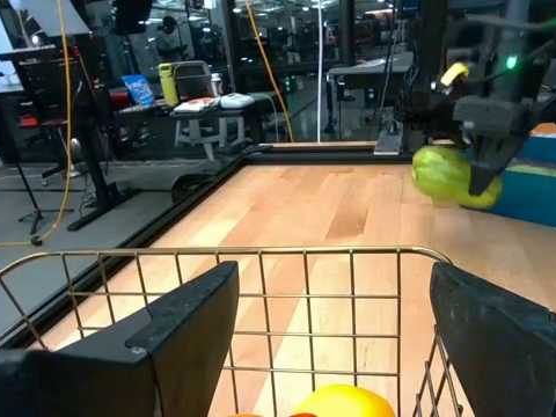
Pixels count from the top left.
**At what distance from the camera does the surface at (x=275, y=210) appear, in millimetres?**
It's roughly 603 millimetres from the lens.

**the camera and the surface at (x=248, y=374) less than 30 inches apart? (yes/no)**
Yes

